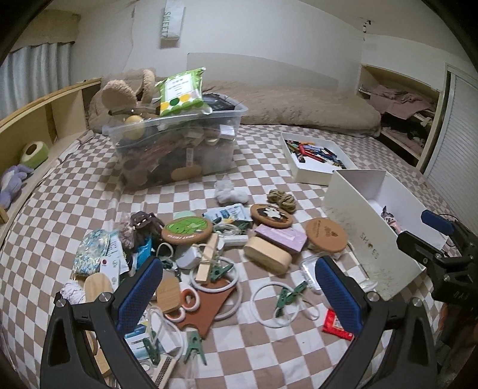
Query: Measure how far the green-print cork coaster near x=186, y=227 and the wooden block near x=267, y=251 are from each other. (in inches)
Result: Close to 5.9 inches.
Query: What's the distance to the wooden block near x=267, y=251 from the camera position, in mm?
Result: The wooden block near x=267, y=251 sits about 296 millimetres away.
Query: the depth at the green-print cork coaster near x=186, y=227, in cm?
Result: Somewhere near 32.5 centimetres.
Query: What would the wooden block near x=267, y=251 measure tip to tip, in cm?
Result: I'd say 8.4 centimetres.
